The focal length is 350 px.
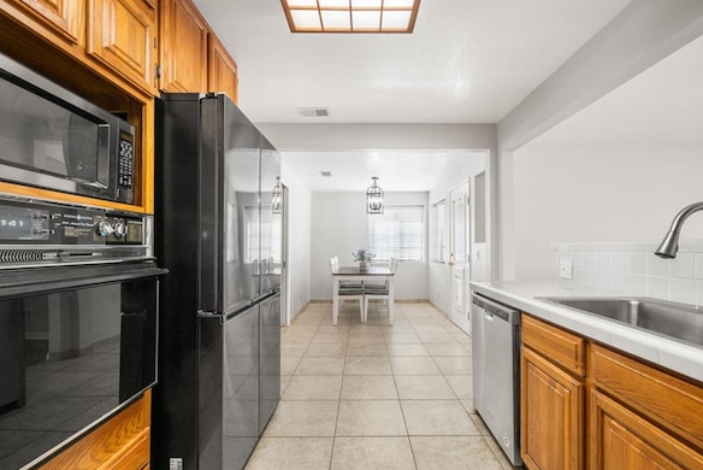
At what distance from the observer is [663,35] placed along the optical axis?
1.51 metres

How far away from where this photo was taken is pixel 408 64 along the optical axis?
7.55 feet

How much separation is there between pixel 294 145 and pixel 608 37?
2.52 m

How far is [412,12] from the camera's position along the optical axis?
1.68m

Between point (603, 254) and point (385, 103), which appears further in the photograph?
point (385, 103)

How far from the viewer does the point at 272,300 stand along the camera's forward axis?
7.54ft

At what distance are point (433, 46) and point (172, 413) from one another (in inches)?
91.9

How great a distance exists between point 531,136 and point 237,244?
2527 mm

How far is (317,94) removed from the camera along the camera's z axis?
2.78 metres

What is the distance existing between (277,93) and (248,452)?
245cm

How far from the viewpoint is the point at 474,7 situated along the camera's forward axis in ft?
5.74

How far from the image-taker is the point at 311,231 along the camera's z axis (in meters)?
7.42

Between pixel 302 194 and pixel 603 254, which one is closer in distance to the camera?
pixel 603 254

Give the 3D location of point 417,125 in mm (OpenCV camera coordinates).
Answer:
(647, -1066, 3409)

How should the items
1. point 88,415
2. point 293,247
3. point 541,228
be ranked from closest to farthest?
point 88,415 → point 541,228 → point 293,247

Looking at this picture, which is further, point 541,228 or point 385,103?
point 541,228

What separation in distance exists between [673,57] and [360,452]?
3082mm

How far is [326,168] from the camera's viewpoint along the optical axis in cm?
526

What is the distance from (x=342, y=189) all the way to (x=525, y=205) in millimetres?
4029

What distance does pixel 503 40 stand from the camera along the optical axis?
2.03m

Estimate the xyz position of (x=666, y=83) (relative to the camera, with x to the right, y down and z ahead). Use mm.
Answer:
(2292, -1099, 2463)

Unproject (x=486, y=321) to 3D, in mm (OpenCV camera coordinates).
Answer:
(816, 518, 2059)

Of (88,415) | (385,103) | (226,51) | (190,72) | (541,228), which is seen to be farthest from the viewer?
(541,228)
